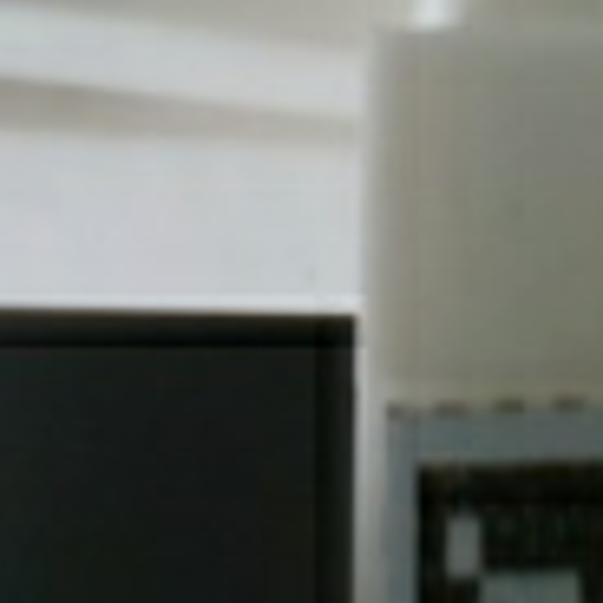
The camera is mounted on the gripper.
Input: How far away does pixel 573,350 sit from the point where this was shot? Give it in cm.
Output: 7.3cm.
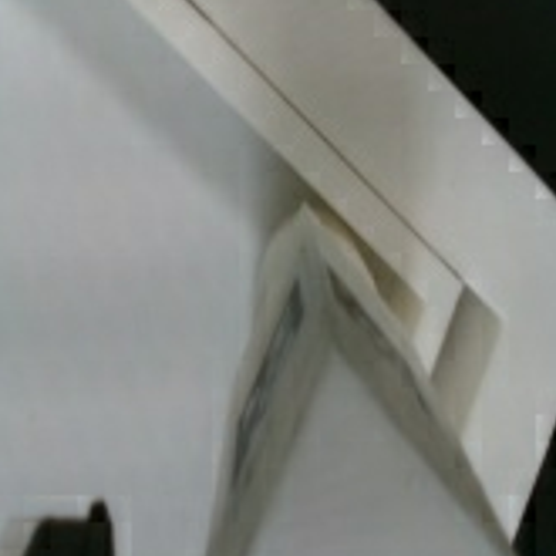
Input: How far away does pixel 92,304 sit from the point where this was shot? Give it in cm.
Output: 15.2cm.
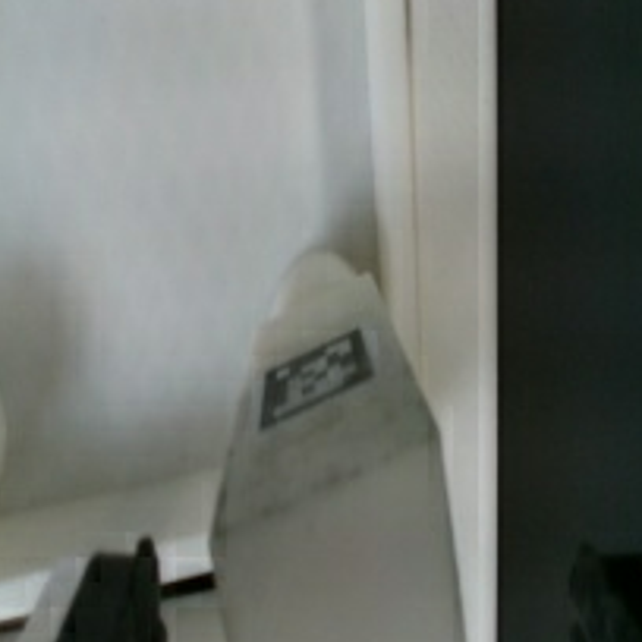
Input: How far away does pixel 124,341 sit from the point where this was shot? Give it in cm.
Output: 15.1cm.
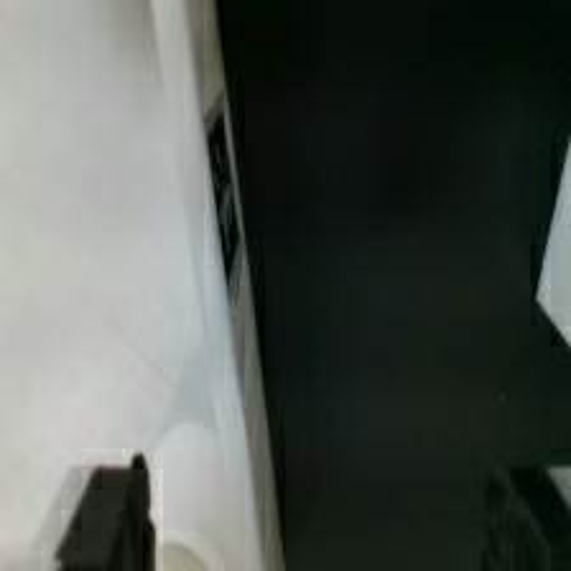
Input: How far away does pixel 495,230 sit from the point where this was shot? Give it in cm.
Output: 11.6cm.
